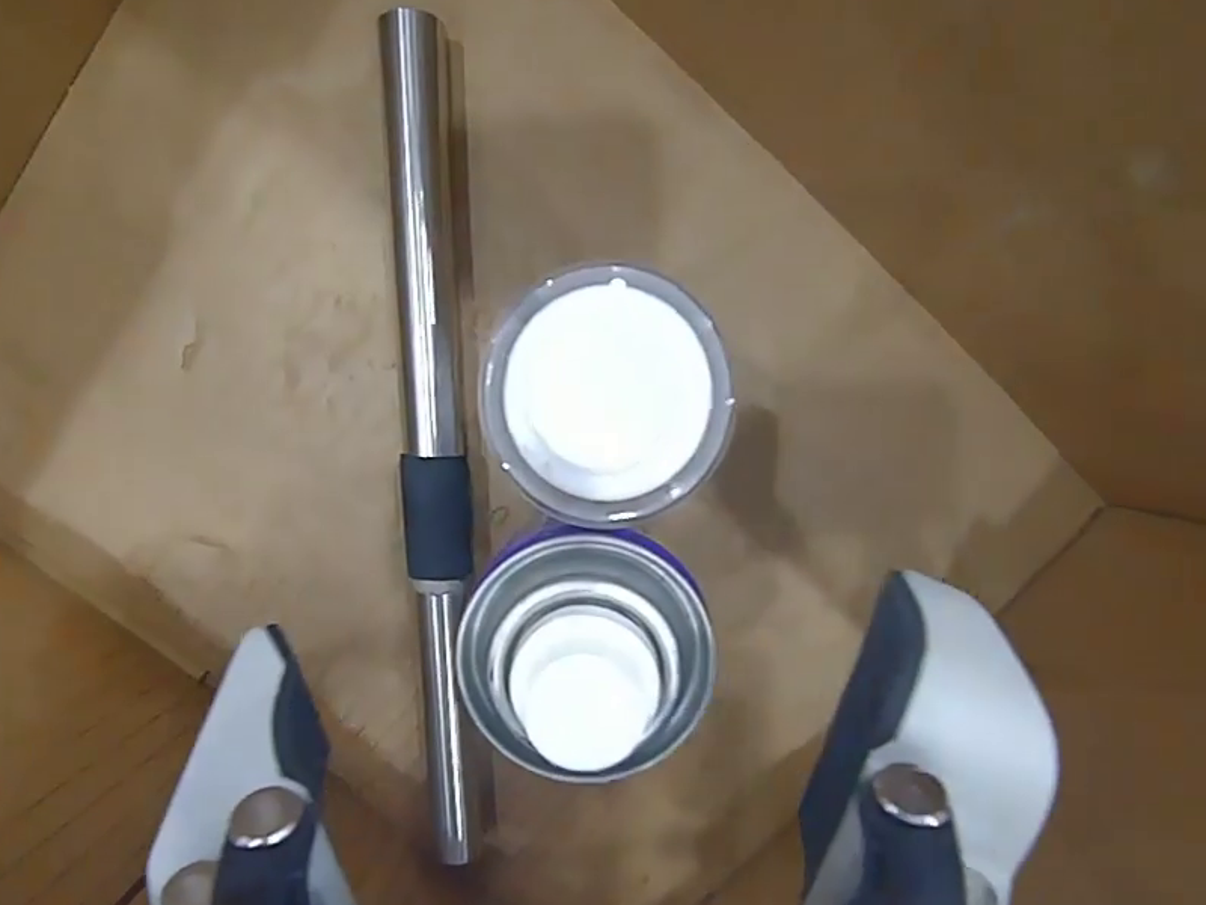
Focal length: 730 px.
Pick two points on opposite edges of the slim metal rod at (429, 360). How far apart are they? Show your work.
Real size ~ 23.0 cm
Opposite edges: (410, 9), (457, 863)
Size in the image = sqrt((457 - 410)**2 + (863 - 9)**2) = 855 px
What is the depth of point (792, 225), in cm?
18.9
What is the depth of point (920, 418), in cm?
20.1
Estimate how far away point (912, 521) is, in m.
0.210
